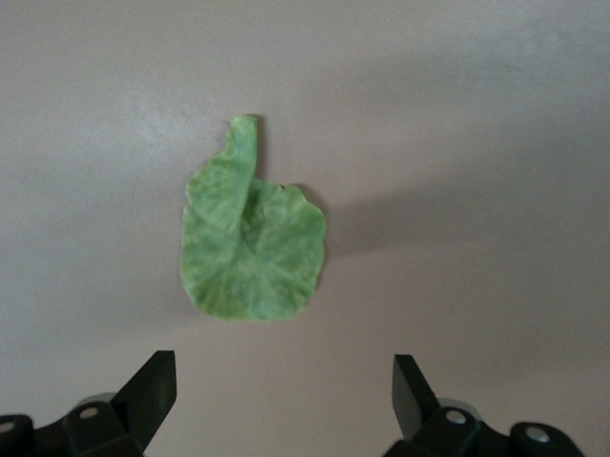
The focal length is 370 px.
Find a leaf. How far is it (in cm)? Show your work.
Position in the image: (253, 235)
Endpoints: (183, 214), (325, 223)
Size in the image = √((325 − 183)² + (223 − 214)²) = 142 px
True size ≈ 9.9 cm
Depth = focal length × true size ÷ size in the image = 370 × 9.9 ÷ 142 = 25.8 cm
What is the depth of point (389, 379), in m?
0.303
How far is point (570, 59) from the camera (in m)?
0.225
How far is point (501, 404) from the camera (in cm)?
30.8
